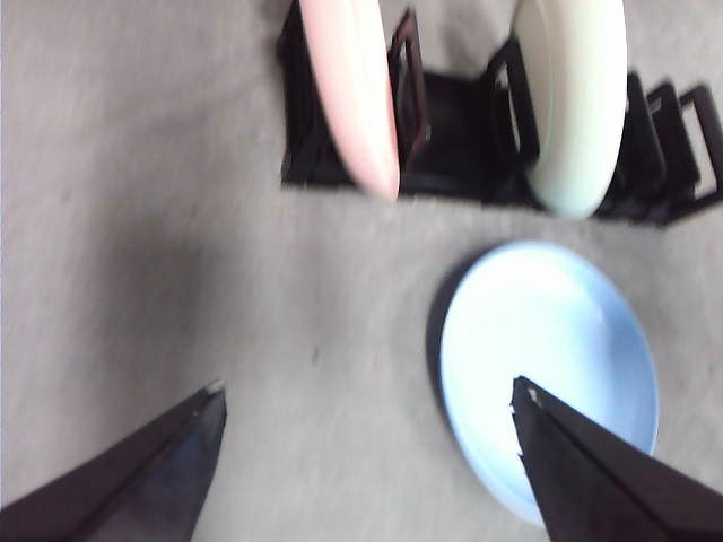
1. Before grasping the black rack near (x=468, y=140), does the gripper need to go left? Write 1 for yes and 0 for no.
0
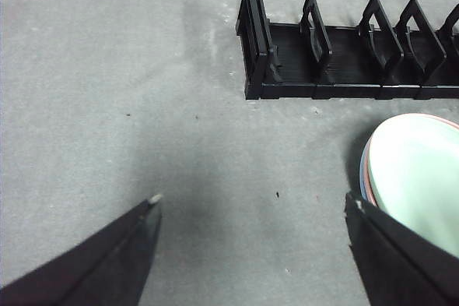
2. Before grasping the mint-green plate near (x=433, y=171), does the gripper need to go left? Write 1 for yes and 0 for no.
0
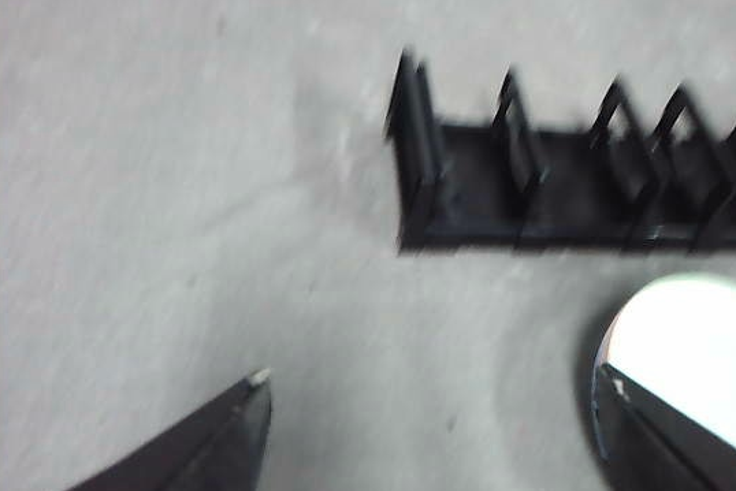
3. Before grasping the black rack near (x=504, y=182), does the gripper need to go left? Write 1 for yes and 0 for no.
0
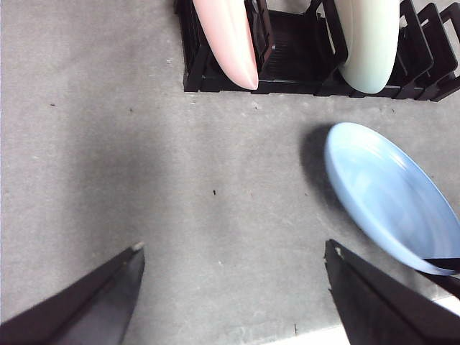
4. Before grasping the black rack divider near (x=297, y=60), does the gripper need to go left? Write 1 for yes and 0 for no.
0
